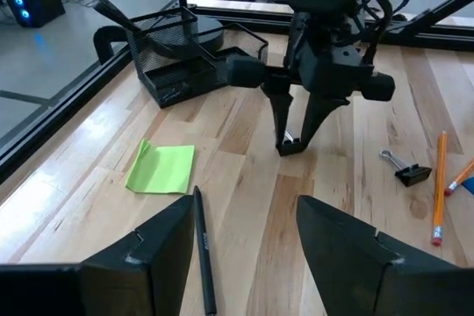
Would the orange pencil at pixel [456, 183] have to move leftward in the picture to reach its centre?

yes

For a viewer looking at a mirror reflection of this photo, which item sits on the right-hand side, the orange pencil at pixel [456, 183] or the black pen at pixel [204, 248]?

the black pen

